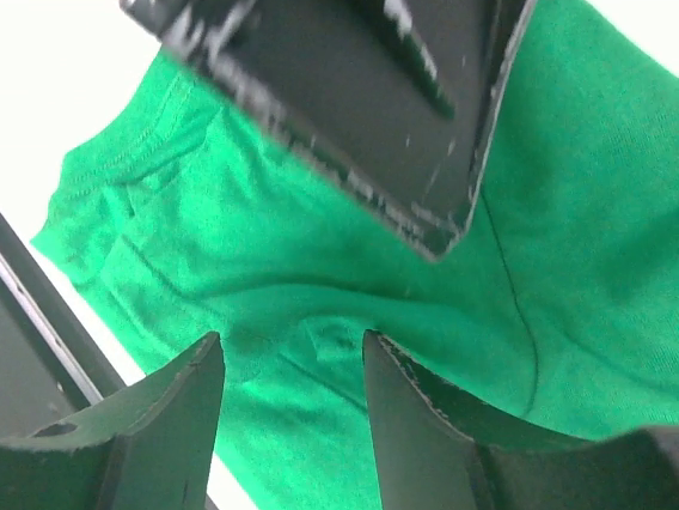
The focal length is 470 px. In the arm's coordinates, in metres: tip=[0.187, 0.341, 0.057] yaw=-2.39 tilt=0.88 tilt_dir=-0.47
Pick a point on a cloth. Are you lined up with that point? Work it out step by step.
Cloth: at (273, 269)
Where the gripper would land if it went straight down: (334, 330)
Offset right in the picture ~ -0.029 m
Offset up in the picture ~ 0.024 m
Picture right, in the arm's axes = (cos(yaw), sin(yaw)) = (cos(-2.39), sin(-2.39)) = (-0.731, -0.683)
Picture up, in the arm's axes = (-sin(yaw), cos(yaw)) = (0.683, -0.731)
Move = offset right * picture right + offset up * picture up = -0.029 * (-0.731, -0.683) + 0.024 * (0.683, -0.731) = (0.038, 0.002) m
New position = tip + move = (0.187, 0.341) + (0.038, 0.002) = (0.225, 0.343) m
Distance to move = sqrt(0.038**2 + 0.002**2) = 0.038 m
Lined up (within 0.02 m)? 0.038 >= 0.02, so no
